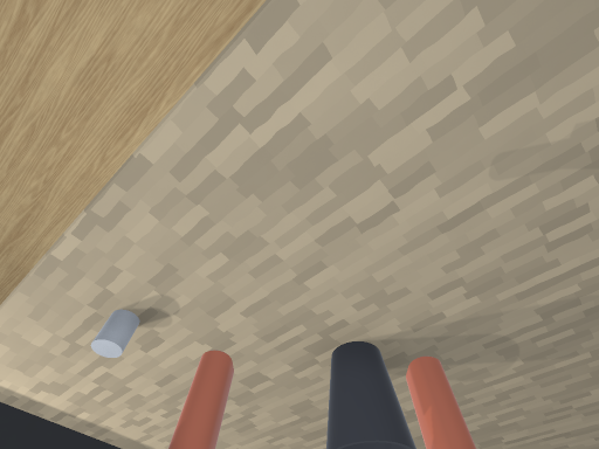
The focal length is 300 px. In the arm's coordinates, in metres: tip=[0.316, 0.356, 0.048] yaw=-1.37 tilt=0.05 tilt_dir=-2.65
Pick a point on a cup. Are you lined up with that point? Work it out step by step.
Cup: pixel (364, 402)
Spot straight below the gripper: (313, 206)
Offset right in the image ≈ 0.046 m
Offset up in the image ≈ -0.152 m
Image right, in the arm's axes = (cos(yaw), sin(yaw)) = (cos(-1.37), sin(-1.37)) = (0.199, -0.980)
Image up, in the arm's axes = (-sin(yaw), cos(yaw)) = (0.980, 0.199)
Move = offset right · image right + offset up · image up = 0.046 · (0.199, -0.980) + (-0.152) · (0.980, 0.199) = (-0.140, -0.075) m
Target = tip + move = (0.316, 0.356) + (-0.140, -0.075) = (0.176, 0.281) m
Length of the move = √((-0.140)² + (-0.075)²) = 0.159 m
Lined up (within 0.02 m)? 0.159 ≥ 0.02, so no
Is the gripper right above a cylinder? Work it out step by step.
Cylinder: pixel (115, 333)
Spot straight below the gripper: (313, 206)
Offset right in the image ≈ -0.177 m
Offset up in the image ≈ -0.118 m
Image right, in the arm's axes = (cos(yaw), sin(yaw)) = (cos(-1.37), sin(-1.37)) = (0.199, -0.980)
Image up, in the arm's axes = (-sin(yaw), cos(yaw)) = (0.980, 0.199)
Move = offset right · image right + offset up · image up = -0.177 · (0.199, -0.980) + (-0.118) · (0.980, 0.199) = (-0.151, 0.150) m
Target = tip + move = (0.316, 0.356) + (-0.151, 0.150) = (0.165, 0.506) m
Length of the move = √((-0.151)² + 0.150²) = 0.213 m
Lined up (within 0.02 m)? 0.213 ≥ 0.02, so no
